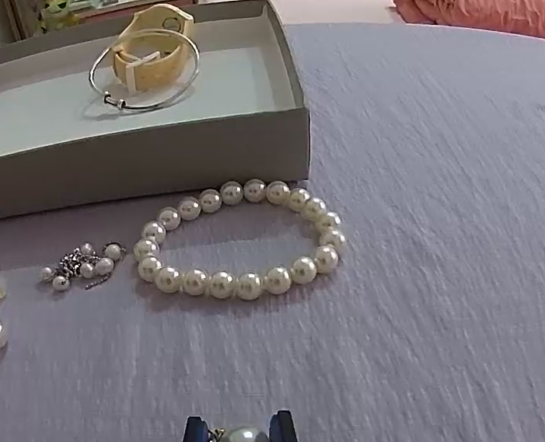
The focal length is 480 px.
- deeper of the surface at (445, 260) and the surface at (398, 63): surface at (398, 63)
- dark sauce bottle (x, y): can't see any dark sauce bottle
